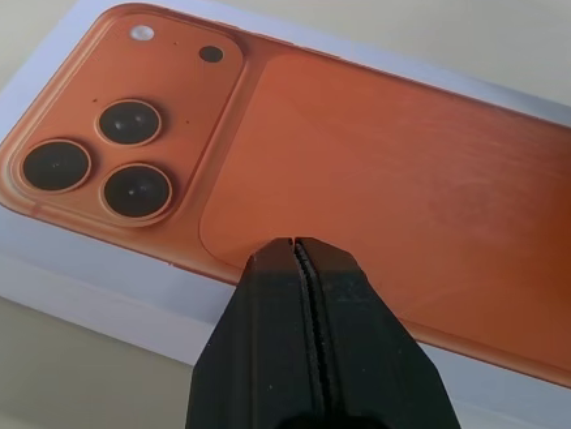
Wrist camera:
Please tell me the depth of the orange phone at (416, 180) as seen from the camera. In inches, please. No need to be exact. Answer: 5 inches
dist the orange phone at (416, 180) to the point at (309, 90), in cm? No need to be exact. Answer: 3 centimetres
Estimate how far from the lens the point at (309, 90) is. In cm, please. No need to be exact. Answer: 13 centimetres
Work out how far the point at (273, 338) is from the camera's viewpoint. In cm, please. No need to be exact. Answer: 7 centimetres
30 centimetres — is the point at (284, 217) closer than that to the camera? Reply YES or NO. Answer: YES
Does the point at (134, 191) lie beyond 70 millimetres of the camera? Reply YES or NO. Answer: YES
